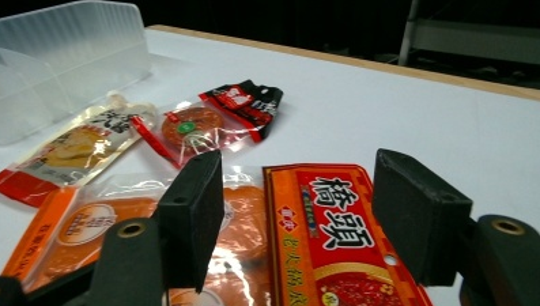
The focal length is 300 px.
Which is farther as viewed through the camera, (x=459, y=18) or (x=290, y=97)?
(x=459, y=18)

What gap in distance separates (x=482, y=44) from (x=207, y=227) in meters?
1.778

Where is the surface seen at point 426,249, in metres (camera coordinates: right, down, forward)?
(0.038, 0.023, 0.071)

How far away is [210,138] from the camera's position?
27.7 centimetres

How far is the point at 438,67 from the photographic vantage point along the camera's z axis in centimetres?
186.3

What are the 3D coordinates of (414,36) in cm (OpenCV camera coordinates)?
(76.8, -62.3, 155.1)

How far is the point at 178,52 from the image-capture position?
1.687 ft

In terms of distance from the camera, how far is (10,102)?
30.4 cm

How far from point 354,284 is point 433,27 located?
1.691m

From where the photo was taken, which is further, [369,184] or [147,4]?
[147,4]

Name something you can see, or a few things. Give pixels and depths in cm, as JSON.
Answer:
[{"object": "red snack packet", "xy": [339, 237], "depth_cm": 19.4}]

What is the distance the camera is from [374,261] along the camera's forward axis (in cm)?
18.1

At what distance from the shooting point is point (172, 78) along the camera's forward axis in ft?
1.413

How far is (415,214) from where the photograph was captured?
2.95 inches

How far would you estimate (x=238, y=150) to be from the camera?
288mm

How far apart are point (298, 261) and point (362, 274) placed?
38 mm

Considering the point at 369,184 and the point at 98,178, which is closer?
the point at 369,184

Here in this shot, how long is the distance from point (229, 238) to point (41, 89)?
29.0cm
